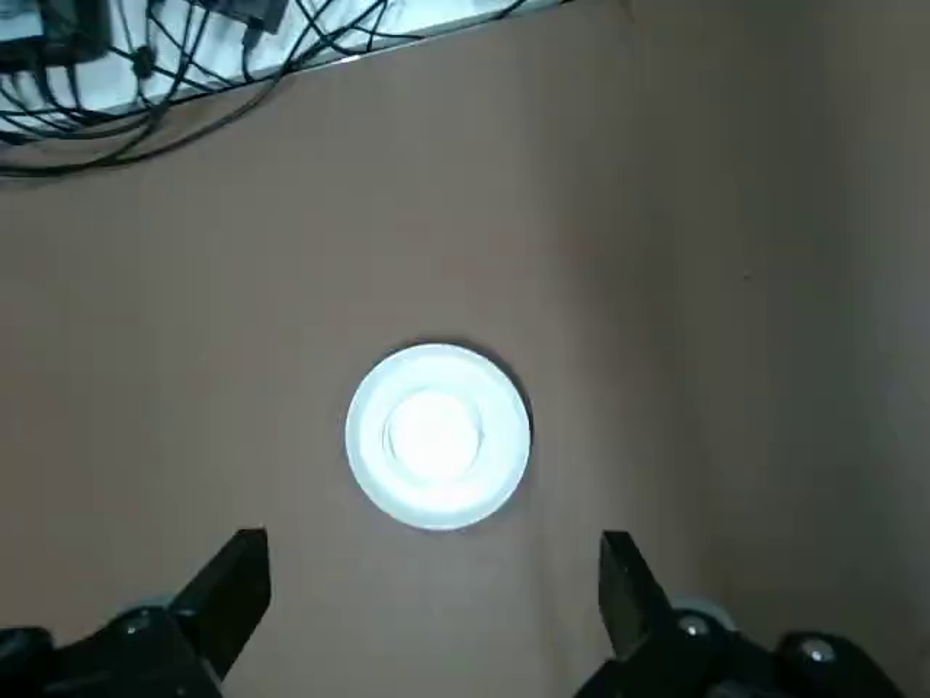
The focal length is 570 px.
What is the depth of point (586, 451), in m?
0.568
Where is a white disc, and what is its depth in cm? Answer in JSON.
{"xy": [438, 425], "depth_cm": 58.0}
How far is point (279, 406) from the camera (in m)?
0.599
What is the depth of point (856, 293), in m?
0.534
